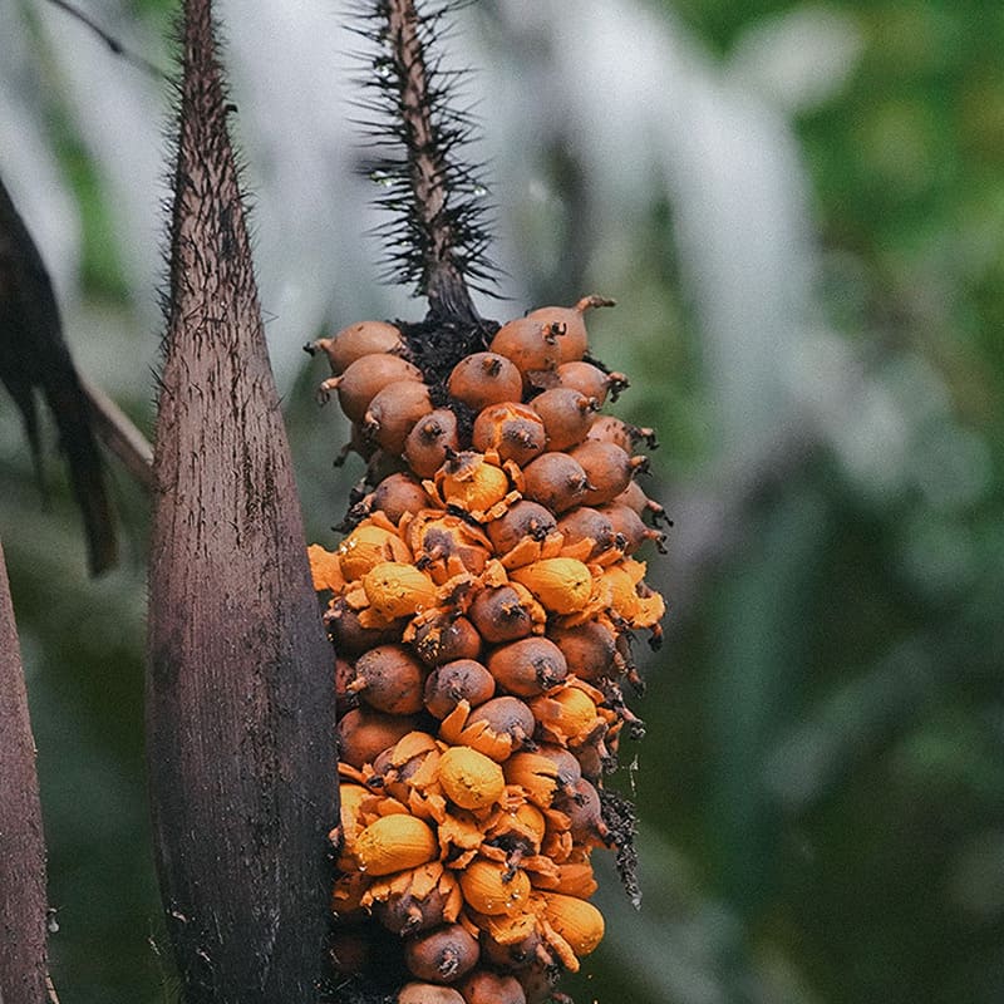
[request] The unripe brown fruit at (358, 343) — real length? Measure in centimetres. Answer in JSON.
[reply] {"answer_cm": 4.0}
